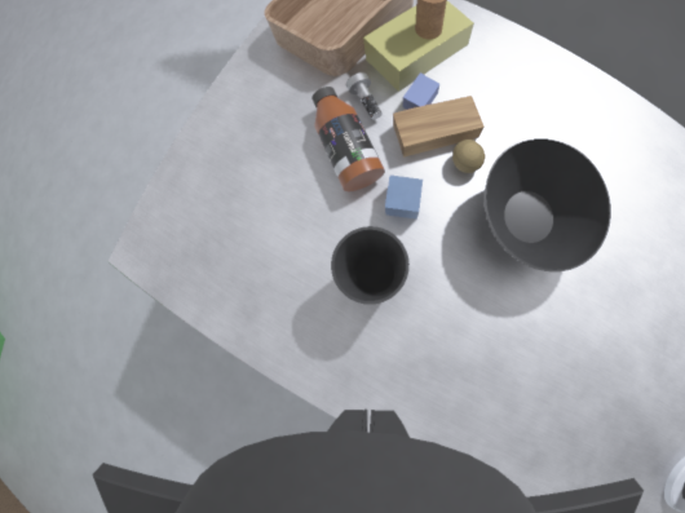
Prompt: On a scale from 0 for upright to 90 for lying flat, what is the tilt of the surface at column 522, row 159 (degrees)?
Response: around 27 deg

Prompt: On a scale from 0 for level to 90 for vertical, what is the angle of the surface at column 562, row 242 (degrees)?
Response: around 56 deg

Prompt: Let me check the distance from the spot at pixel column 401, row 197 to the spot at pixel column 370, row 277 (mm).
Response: around 97 mm

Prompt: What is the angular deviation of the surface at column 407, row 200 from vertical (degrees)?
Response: around 90 deg

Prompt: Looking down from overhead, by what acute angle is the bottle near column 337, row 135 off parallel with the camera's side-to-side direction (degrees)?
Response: around 66 deg

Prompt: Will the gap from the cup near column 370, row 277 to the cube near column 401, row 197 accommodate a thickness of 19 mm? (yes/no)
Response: yes

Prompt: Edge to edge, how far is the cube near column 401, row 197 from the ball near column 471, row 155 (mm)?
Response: around 46 mm

